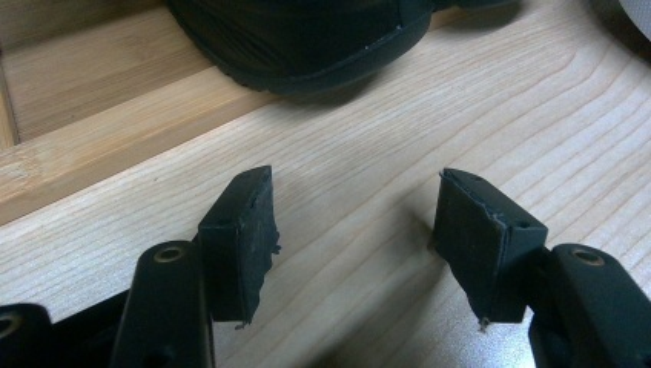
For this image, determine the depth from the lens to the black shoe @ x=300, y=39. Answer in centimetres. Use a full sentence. The black shoe @ x=300, y=39 lies at roughly 9.6 cm from the camera.
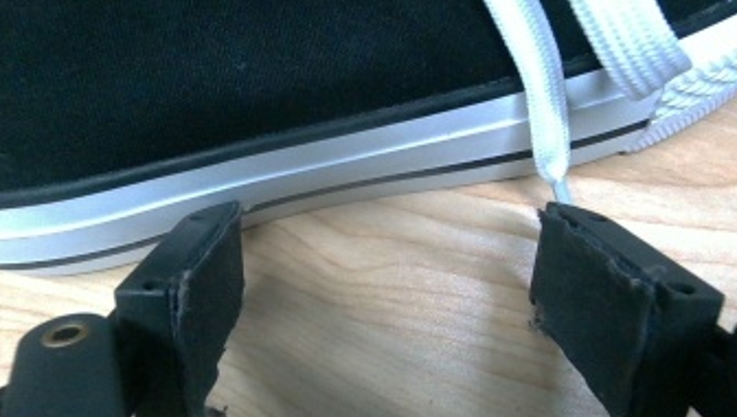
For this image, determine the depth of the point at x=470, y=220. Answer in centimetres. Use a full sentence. The point at x=470, y=220 lies at roughly 11.9 cm from the camera.
